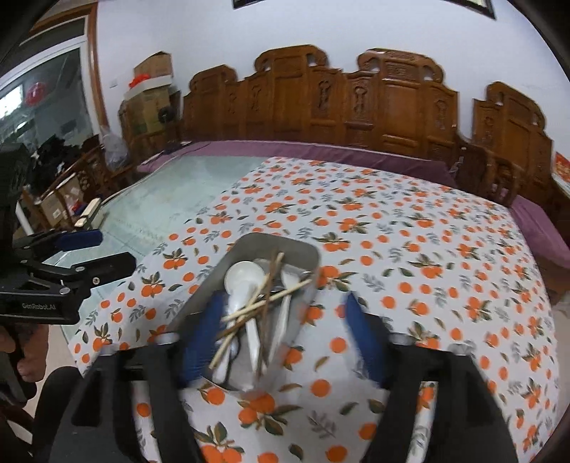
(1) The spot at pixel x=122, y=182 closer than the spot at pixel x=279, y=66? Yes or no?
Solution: no
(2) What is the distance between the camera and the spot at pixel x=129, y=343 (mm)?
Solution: 237
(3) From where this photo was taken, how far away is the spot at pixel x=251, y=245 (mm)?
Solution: 331
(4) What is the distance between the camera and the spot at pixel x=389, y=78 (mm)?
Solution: 877
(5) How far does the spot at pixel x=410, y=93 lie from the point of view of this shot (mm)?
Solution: 864
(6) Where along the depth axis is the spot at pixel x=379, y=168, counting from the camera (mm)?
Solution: 896
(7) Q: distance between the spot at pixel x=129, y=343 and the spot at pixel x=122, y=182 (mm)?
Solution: 1718
